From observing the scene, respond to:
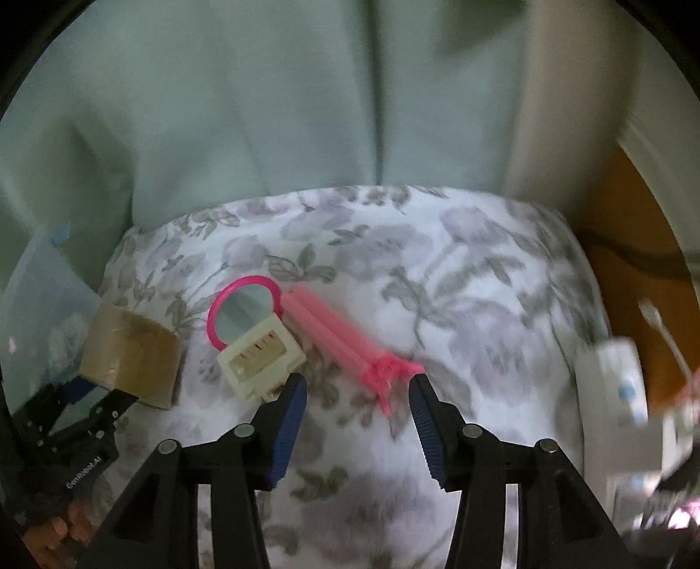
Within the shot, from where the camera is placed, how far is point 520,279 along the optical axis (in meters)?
0.18

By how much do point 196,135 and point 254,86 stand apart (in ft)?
0.33

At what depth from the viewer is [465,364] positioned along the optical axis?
15.4 centimetres

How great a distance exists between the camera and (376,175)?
0.23 m

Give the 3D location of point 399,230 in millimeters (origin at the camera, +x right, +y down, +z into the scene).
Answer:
(38, -65, 220)

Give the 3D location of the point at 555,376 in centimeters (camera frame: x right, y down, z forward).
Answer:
(13.3, 4.5, 13.6)

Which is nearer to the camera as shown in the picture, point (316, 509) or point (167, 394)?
point (316, 509)

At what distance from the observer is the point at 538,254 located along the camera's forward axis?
18.6 centimetres

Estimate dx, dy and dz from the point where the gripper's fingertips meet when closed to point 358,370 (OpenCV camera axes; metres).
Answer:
(0.001, -0.002, 0.017)

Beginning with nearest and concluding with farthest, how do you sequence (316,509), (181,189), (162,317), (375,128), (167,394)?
1. (316,509)
2. (167,394)
3. (375,128)
4. (162,317)
5. (181,189)

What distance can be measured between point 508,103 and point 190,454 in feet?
0.94

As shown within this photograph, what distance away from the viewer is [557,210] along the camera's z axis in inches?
8.07

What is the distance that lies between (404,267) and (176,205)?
0.977ft

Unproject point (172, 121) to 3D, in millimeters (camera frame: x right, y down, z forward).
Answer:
(-176, -180, 167)

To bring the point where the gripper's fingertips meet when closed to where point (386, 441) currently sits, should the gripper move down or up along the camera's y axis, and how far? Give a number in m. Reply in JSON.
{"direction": "down", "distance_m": 0.040}

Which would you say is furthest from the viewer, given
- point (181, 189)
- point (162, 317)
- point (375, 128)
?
point (181, 189)

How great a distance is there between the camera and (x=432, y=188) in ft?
0.77

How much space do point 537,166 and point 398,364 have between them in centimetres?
22.7

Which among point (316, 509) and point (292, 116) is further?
point (292, 116)

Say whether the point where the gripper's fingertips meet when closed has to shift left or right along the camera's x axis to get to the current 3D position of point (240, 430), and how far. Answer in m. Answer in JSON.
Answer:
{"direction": "left", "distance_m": 0.038}

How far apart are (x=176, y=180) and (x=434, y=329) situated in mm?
316

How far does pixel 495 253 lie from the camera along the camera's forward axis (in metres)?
0.19

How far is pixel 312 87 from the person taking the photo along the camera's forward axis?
0.14 meters

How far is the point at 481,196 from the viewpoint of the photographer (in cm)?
22.6

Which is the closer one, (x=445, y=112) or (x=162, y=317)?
(x=445, y=112)

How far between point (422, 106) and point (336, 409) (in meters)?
0.22

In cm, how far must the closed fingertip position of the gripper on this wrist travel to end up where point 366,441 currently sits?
4.3
